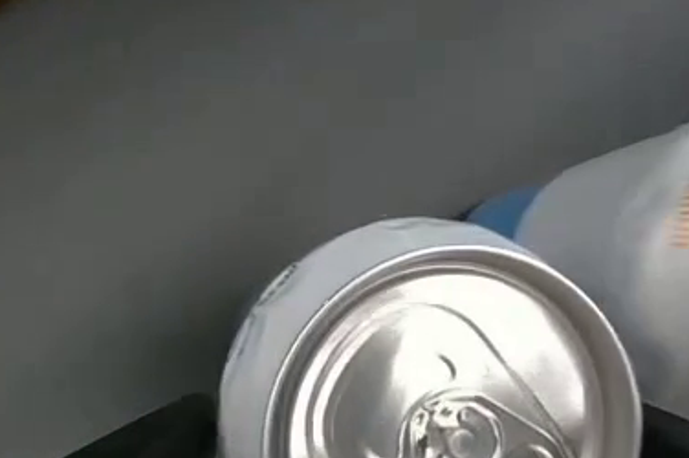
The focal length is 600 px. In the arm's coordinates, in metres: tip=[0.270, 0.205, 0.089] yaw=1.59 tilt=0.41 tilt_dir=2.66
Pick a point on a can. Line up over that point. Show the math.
Can: pixel (431, 422)
Spot straight below the gripper: (417, 421)
Offset right in the picture ≈ -0.006 m, ignoring height (the point only appears right of the landing spot because of the viewpoint)
Offset up in the picture ≈ 0.004 m
Picture right, in the arm's axes = (cos(yaw), sin(yaw)) = (cos(1.59), sin(1.59)) = (-0.019, 1.000)
Picture up, in the arm's axes = (-sin(yaw), cos(yaw)) = (-1.000, -0.019)
Move = offset right × picture right + offset up × picture up = -0.006 × (-0.019, 1.000) + 0.004 × (-1.000, -0.019) = (-0.004, -0.006) m
Goal = tip + move = (0.270, 0.205) + (-0.004, -0.006) = (0.266, 0.199) m
Distance to move = √((-0.004)² + (-0.006)²) = 0.007 m
Already lined up (within 0.02 m)? 0.007 < 0.02, so yes
